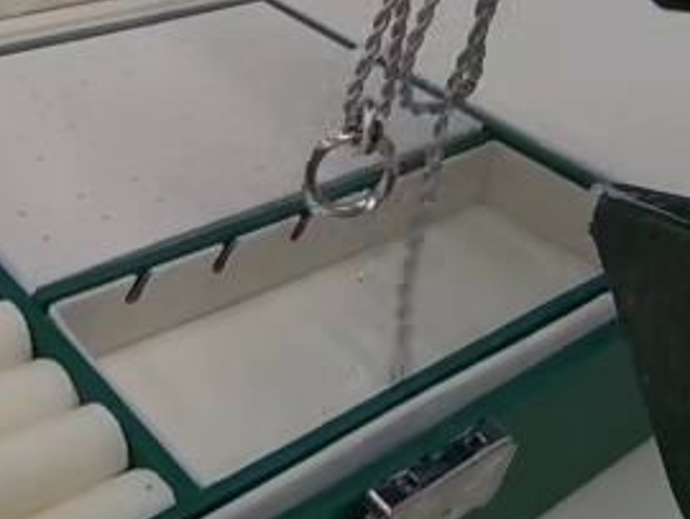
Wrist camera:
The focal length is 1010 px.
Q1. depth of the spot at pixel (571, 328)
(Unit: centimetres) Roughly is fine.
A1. 21 centimeters.

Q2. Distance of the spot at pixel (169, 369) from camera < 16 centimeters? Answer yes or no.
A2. No.

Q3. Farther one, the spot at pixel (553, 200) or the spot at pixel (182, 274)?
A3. The spot at pixel (553, 200).

